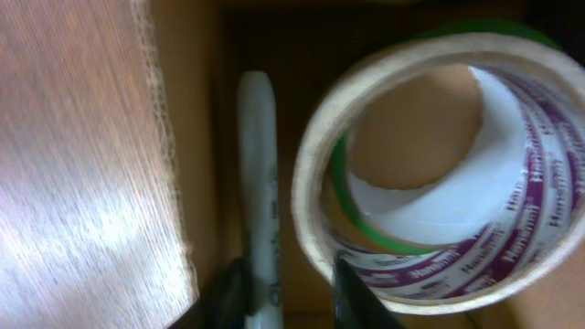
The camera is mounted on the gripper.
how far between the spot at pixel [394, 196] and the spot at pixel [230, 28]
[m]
It comes to 0.119 m.
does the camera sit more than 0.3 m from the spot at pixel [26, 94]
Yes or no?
no
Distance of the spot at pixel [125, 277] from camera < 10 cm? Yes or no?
no
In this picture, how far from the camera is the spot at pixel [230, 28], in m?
It's roughly 0.138 m from the lens.
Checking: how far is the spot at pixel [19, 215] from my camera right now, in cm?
The camera is 18.0 cm from the spot at pixel [19, 215].
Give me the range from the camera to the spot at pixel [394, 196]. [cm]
Estimated at 16.1 cm.
